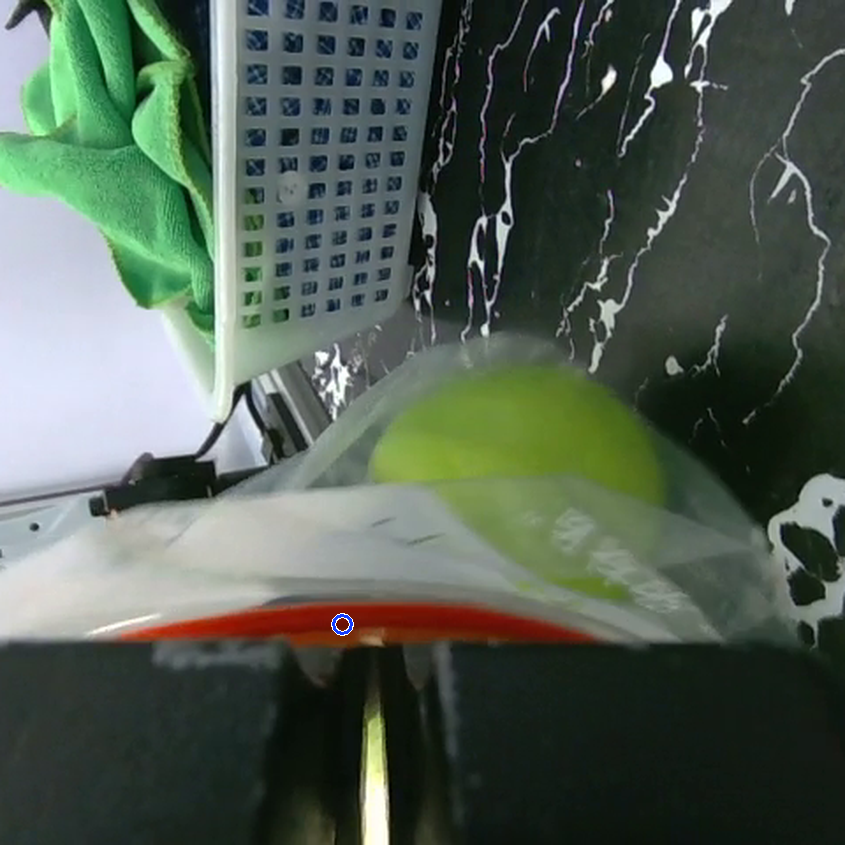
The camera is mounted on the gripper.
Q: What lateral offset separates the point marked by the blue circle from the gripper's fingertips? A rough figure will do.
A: Left: 3mm
